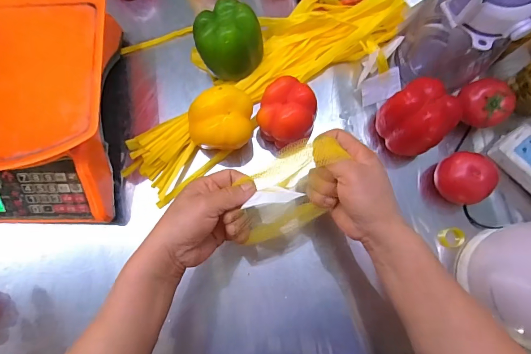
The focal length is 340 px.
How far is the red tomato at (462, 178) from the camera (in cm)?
45.0
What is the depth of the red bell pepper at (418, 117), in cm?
44.1
